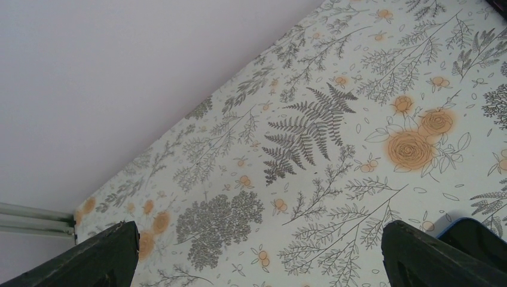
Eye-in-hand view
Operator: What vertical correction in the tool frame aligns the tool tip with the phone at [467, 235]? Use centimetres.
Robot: Down by 9.1 centimetres.
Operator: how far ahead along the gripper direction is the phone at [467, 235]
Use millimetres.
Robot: 94 millimetres.
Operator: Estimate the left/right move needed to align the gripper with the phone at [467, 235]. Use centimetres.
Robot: Right by 17.7 centimetres.
